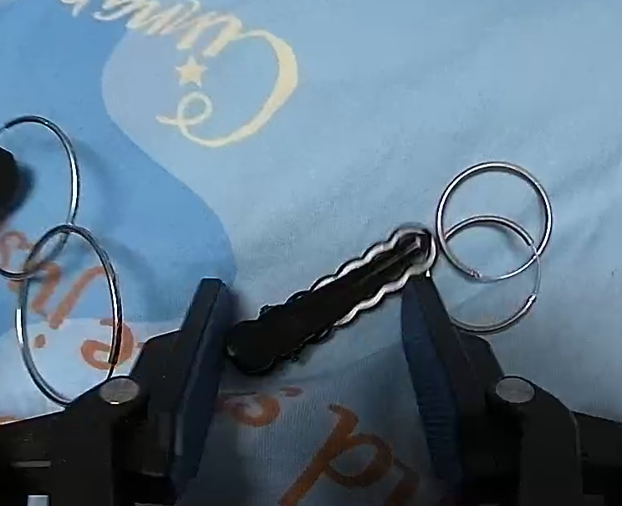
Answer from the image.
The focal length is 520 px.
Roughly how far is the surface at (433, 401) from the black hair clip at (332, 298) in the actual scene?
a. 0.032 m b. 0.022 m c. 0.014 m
a.
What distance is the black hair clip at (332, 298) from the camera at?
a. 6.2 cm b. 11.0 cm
b.
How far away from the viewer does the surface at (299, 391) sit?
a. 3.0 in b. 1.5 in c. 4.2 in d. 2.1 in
c.
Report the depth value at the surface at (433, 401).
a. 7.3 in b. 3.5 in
b.
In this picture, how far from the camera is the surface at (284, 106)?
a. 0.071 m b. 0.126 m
b.
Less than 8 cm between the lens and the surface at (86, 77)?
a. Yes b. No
b.
